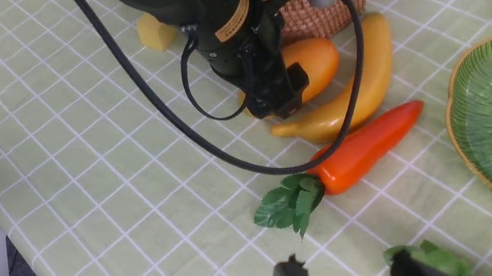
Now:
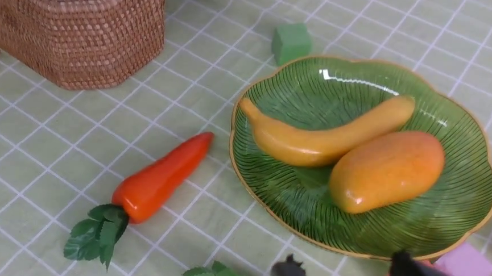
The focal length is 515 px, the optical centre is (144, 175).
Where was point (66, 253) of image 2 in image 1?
[256, 220]
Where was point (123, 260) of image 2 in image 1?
[316, 231]
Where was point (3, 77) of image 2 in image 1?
hidden
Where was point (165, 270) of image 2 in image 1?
[363, 245]
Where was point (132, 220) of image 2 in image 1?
[328, 191]
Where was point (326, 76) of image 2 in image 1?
out of view
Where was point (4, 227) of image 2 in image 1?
[196, 190]
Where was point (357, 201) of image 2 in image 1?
out of view
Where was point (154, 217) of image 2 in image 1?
[352, 189]
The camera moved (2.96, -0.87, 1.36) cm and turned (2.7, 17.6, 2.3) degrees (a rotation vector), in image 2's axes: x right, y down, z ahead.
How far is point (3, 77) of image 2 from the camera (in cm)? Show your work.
Match in image 1: hidden, so can't triangulate
Depth by eye ~ 62.8 cm
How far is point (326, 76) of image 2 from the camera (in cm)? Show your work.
Match in image 1: out of view, so can't triangulate
Depth by eye ~ 57.7 cm
